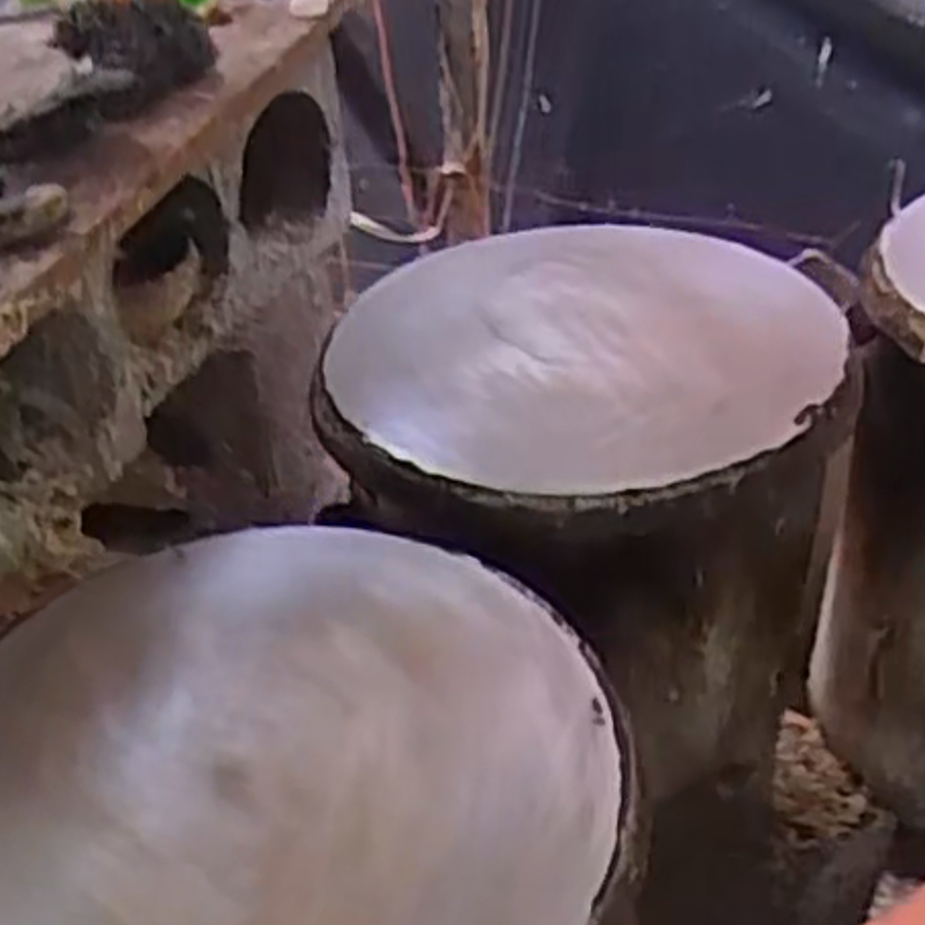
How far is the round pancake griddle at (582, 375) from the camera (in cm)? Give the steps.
Opposite edges: (322, 358), (850, 358)
Physical span ~ 38.7 cm
Apparent span = 850 - 322 = 528 px
Focal length ~ 1200 px
Depth = focal length * physical span / apparent span = 1200 * 38.7 / 528 = 88.0 cm
